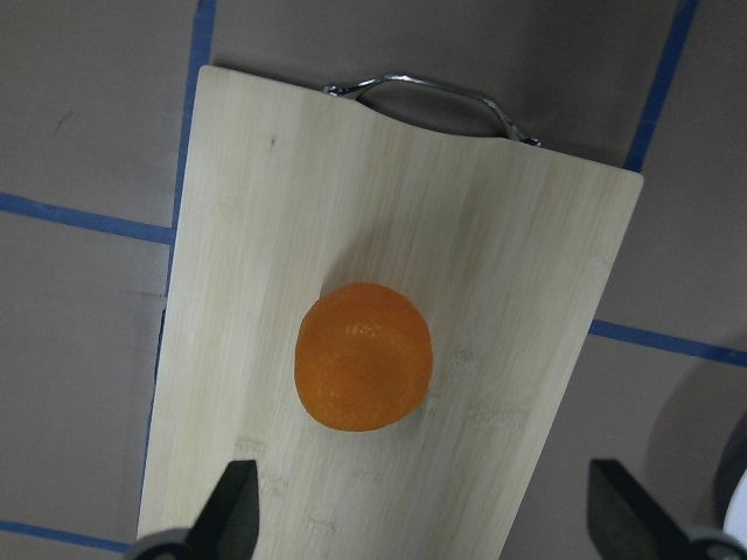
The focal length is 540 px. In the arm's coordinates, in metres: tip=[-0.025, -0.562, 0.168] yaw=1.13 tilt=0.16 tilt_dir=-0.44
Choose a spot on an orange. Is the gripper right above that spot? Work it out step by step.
Orange: at (364, 352)
Going straight down, the gripper lands at: (404, 351)
Gap right in the image ≈ -0.018 m
Gap up in the image ≈ 0.000 m
Image right, in the arm's axes = (cos(yaw), sin(yaw)) = (cos(1.13), sin(1.13)) = (0.427, 0.904)
Image up, in the arm's axes = (-sin(yaw), cos(yaw)) = (-0.904, 0.427)
Move = gap right · image right + gap up · image up = -0.018 · (0.427, 0.904) + 0.000 · (-0.904, 0.427) = (-0.008, -0.016) m
New position = tip + move = (-0.025, -0.562) + (-0.008, -0.016) = (-0.033, -0.578) m
Distance to move = √((-0.008)² + (-0.016)²) = 0.018 m
Lined up (within 0.02 m)? 0.018 < 0.02, so yes
